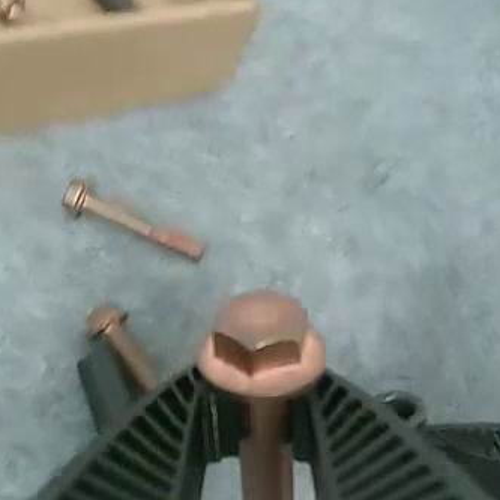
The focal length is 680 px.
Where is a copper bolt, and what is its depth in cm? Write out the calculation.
Location: (80, 200)
Edges: (67, 191), (197, 260)
Span in the image = √((197 − 67)² + (260 − 191)²) = 147 px
True span ≈ 7.3 cm
Depth = focal length × true span / span in the image = 680 × 7.3 / 147 = 33.8 cm
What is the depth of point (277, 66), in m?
0.454
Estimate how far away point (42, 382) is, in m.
0.298
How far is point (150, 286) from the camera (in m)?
0.341
